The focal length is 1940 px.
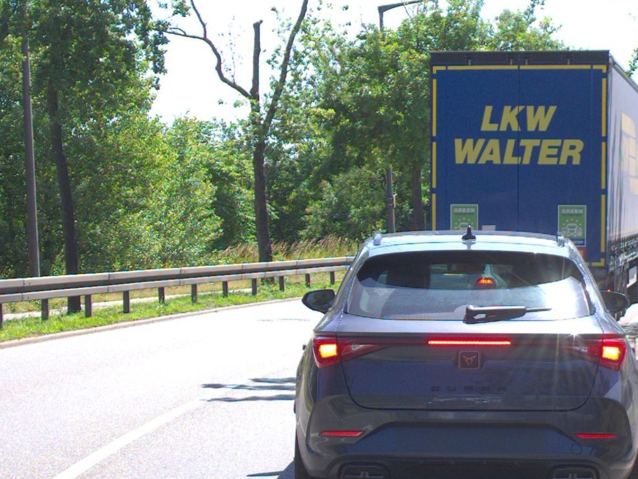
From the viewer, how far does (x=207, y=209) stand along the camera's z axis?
175ft

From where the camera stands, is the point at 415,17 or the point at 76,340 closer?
the point at 76,340

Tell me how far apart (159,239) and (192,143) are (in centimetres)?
668

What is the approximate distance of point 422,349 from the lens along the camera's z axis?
888 centimetres

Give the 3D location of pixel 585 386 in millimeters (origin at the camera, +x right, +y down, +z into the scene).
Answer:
(1216, 665, 8840)

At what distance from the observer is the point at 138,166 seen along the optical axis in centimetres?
4476

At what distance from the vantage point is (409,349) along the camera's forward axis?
8.89m

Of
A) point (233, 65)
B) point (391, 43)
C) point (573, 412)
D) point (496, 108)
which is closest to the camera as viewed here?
point (573, 412)

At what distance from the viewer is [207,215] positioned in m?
54.8

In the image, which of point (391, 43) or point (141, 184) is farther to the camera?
point (391, 43)

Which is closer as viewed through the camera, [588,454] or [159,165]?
[588,454]

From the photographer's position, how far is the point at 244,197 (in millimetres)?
63913

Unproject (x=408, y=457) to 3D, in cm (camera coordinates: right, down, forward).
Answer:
(40, 97, 875)

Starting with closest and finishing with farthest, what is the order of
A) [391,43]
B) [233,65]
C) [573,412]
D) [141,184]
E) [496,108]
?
[573,412], [496,108], [233,65], [141,184], [391,43]

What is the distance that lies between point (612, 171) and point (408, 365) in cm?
1899

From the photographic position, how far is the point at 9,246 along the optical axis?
44697 millimetres

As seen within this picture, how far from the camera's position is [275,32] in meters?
43.9

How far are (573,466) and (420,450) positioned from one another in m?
0.78

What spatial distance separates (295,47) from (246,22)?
1.22 m

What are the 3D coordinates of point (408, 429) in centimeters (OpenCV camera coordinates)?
(41, 86, 882)

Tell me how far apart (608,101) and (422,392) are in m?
19.1

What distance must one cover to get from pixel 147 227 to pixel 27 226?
394cm

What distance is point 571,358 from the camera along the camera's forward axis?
882 cm
